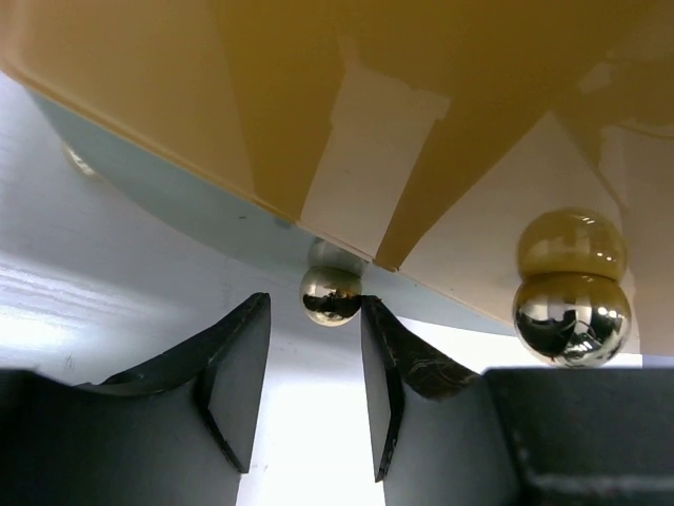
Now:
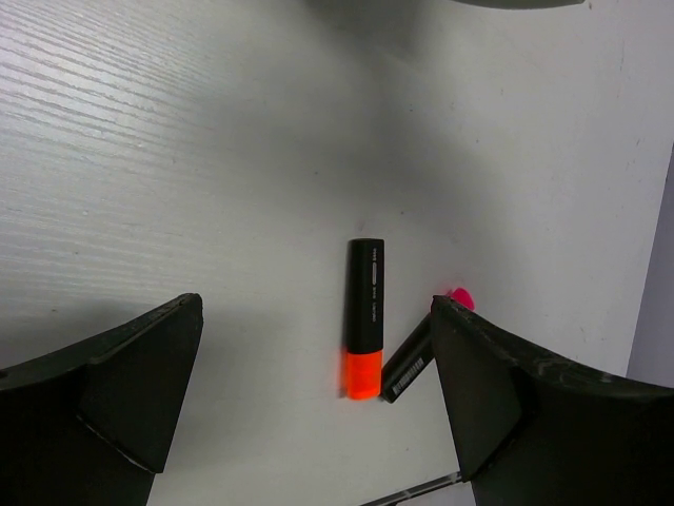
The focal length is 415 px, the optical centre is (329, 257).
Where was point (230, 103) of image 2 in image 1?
out of view
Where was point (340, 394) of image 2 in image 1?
out of view
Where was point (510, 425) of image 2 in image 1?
on the gripper
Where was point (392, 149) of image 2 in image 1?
out of view
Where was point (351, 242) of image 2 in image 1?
out of view
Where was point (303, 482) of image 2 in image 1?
out of view
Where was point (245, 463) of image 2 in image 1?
out of view
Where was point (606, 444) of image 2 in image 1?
on the gripper
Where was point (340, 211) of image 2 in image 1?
out of view
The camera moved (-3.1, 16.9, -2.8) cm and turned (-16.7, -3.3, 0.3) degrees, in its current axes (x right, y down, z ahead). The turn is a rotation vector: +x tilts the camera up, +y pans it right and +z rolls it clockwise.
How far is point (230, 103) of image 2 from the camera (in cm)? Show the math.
Match in image 1: out of view, so can't triangulate
Depth by eye ≈ 20.3 cm
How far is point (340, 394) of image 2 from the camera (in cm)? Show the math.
Match in image 1: out of view, so can't triangulate
Depth by eye ≈ 27.8 cm
